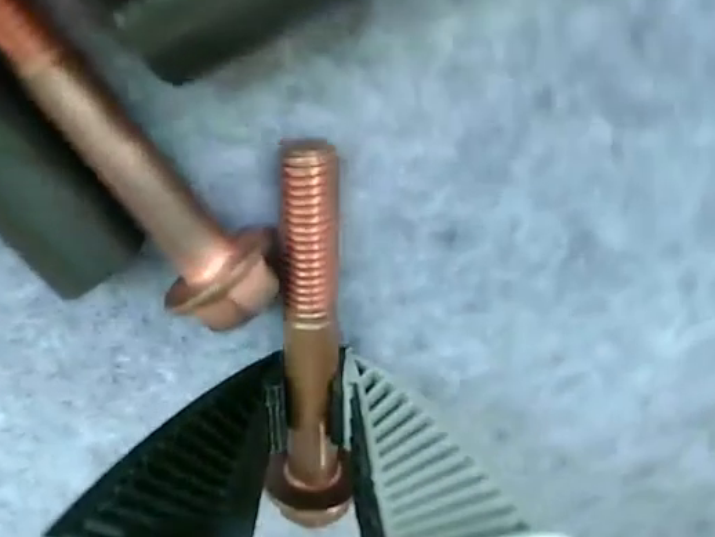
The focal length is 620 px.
<question>camera to the surface at (395, 73) distance pls
Use millimeters.</question>
<answer>88 mm.</answer>
<question>Tell me the distance between the camera and the surface at (481, 162). Use millimeters.</question>
<answer>95 mm.</answer>
<question>Which is closer to the camera if you compare the surface at (354, 178) and the surface at (663, 424)?</question>
<answer>The surface at (354, 178).</answer>
<question>distance camera the copper bolt at (308, 265)
Use millimeters.</question>
<answer>98 mm.</answer>
<question>What is the distance between the camera and the surface at (120, 216), in millimeters?</question>
<answer>91 mm.</answer>
